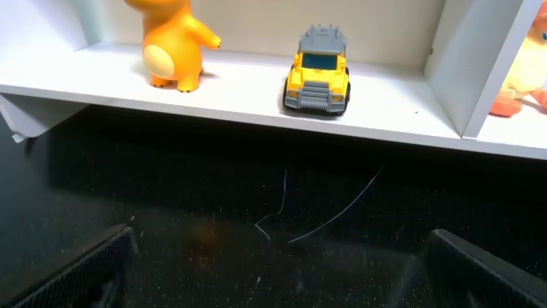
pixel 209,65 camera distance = 16.2 in.
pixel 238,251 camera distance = 10.8 in.
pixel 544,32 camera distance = 12.2 in.
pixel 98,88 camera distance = 13.5 in.
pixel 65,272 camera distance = 2.6 in.
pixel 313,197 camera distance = 13.3 in.
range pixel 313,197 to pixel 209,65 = 9.0 in.
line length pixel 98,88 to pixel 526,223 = 19.2 in.
